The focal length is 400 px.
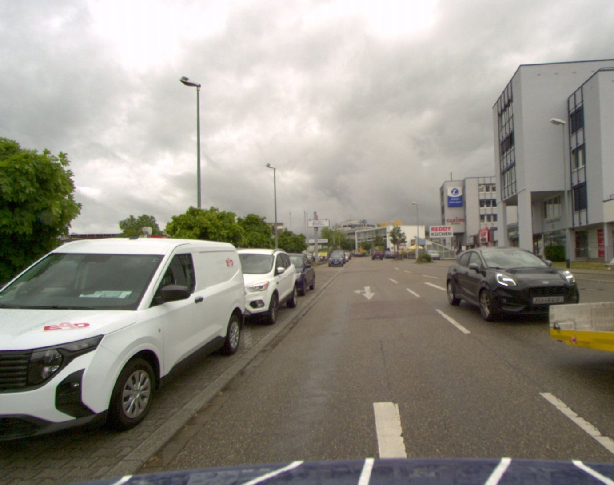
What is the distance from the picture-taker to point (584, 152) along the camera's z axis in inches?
1207

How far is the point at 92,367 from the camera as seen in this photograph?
351 centimetres

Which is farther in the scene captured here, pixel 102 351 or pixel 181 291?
pixel 181 291

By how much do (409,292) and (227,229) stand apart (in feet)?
23.0

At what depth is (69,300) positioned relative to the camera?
5.56 m

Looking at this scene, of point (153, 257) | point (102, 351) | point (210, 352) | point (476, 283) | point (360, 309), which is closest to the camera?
point (102, 351)

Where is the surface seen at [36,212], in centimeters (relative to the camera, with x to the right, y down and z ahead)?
(-370, -40, 640)

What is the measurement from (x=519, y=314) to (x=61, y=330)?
22.4ft

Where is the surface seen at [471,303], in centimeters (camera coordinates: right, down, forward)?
(372, 135, 856)

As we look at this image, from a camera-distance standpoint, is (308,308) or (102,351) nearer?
(102,351)

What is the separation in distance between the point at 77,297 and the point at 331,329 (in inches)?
189

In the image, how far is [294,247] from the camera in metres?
30.2

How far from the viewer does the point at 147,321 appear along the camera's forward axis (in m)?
4.32

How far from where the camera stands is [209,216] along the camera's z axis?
14.0 m

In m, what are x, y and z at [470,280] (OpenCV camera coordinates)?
(3.68, 0.84, 8.51)

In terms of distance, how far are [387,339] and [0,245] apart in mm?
6098

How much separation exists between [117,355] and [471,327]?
645 centimetres

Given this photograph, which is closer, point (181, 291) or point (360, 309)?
point (181, 291)

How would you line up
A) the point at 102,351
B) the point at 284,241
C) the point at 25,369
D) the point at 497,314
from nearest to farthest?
the point at 25,369 < the point at 102,351 < the point at 497,314 < the point at 284,241

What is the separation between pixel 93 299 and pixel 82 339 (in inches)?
78.7

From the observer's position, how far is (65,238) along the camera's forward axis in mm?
7730

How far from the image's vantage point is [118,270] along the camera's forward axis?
4671 millimetres

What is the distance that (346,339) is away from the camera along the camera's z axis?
7714 mm
